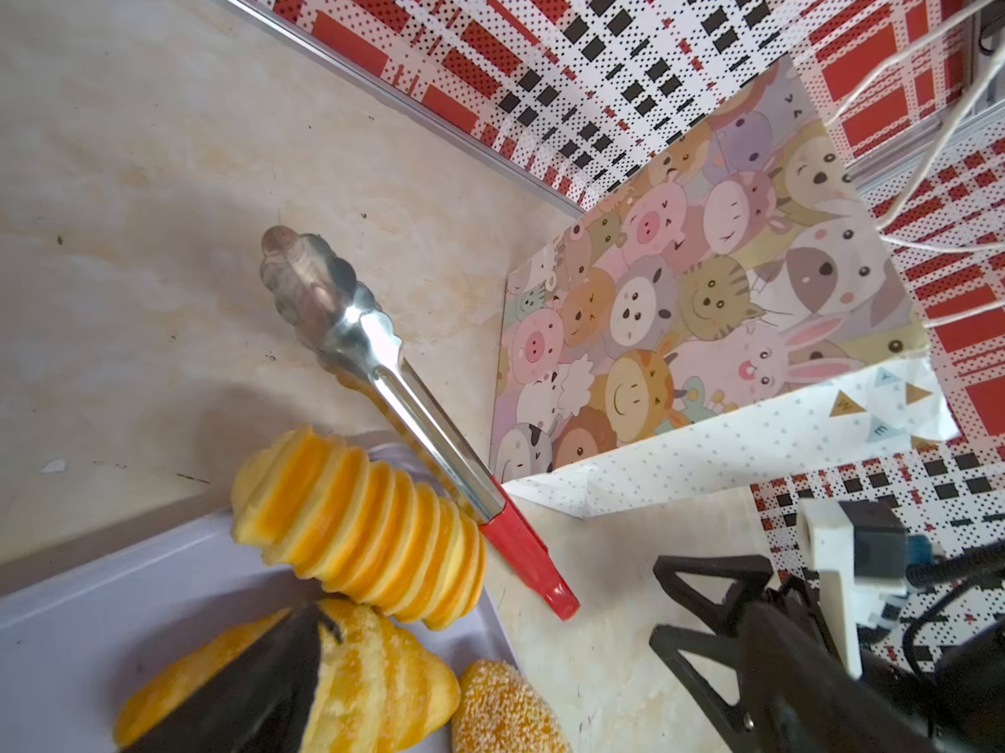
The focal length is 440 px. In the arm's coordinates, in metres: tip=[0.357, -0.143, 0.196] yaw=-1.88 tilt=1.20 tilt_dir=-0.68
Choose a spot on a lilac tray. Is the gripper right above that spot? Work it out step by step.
Lilac tray: at (17, 678)
Going straight down, the gripper lands at: (259, 669)
Error right in the image ≈ -0.078 m
Error up in the image ≈ -0.004 m
Image right, in the arm's axes = (cos(yaw), sin(yaw)) = (cos(-1.88), sin(-1.88)) = (-0.304, -0.953)
Image up, in the arm's axes = (-sin(yaw), cos(yaw)) = (0.953, -0.304)
Move = error right * image right + error up * image up = -0.078 * (-0.304, -0.953) + (-0.004) * (0.953, -0.304) = (0.020, 0.076) m
Goal = tip + move = (0.357, -0.143) + (0.020, 0.076) = (0.377, -0.067) m
Length of the move = sqrt(0.020^2 + 0.076^2) = 0.079 m
Lined up (within 0.02 m)? 0.079 >= 0.02, so no
